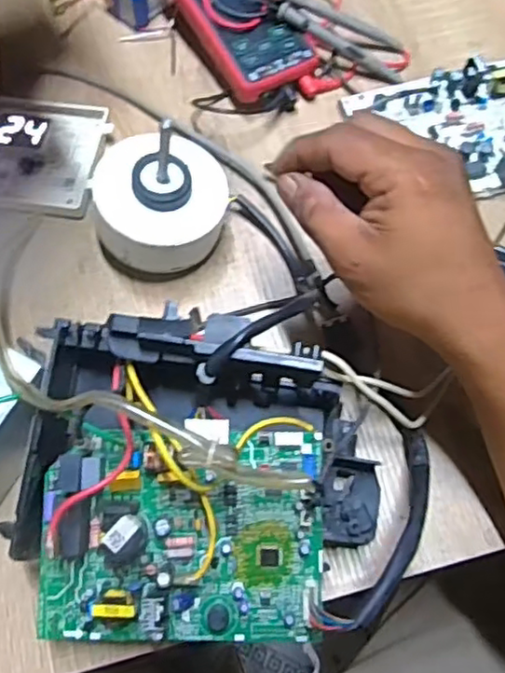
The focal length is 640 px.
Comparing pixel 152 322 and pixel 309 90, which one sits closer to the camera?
pixel 152 322

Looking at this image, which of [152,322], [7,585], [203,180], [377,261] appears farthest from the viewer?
[203,180]

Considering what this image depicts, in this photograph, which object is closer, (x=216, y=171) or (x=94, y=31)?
(x=216, y=171)

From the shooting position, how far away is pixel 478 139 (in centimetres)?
49.2

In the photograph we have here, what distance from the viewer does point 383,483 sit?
1.358 feet

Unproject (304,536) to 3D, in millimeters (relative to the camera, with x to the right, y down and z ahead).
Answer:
(29, 113, 357)

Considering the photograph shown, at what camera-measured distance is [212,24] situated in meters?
0.500

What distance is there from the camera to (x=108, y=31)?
1.819 feet

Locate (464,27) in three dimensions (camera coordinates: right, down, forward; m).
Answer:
(0.180, -0.261, 0.547)

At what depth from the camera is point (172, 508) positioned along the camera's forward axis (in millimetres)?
363

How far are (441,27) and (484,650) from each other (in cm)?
51.0

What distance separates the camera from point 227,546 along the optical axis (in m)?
0.356

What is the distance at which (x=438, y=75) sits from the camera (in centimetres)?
51.1

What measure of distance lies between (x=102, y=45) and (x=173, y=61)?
0.067 metres

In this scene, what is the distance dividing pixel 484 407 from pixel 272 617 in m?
0.166

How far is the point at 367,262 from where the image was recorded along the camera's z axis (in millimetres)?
321

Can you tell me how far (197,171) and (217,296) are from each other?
0.088 metres

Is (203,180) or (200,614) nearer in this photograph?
(200,614)

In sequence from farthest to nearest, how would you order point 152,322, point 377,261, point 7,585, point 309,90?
1. point 309,90
2. point 7,585
3. point 152,322
4. point 377,261

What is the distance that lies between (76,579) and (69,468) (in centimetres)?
6.5

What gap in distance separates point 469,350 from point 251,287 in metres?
0.183

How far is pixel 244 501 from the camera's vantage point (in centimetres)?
36.3

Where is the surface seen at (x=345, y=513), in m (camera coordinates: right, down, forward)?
(0.056, 0.107, 0.383)
